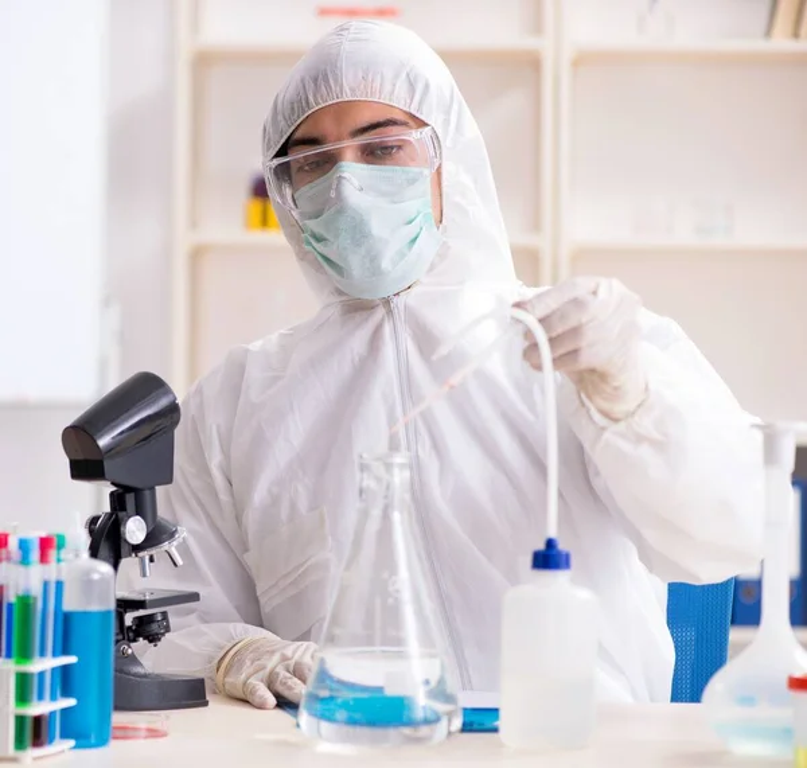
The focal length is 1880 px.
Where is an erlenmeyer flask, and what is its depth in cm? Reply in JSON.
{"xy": [382, 631], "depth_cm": 134.0}
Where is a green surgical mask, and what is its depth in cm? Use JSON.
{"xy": [370, 226], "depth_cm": 196.5}
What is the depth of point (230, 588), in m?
1.981
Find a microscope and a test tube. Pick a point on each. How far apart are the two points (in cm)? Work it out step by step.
Microscope: at (135, 526), depth ≈ 150.2 cm
Test tube: at (24, 635), depth ≈ 132.0 cm
Gap across the image ≈ 8.1 cm
Depth gap = 150.2 - 132.0 = 18.2 cm
Straight-line distance = √(gap across the image² + depth gap²) = √(8.1² + 18.2²) = 19.9 cm
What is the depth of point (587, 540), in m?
1.872
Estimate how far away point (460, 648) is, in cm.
185.4
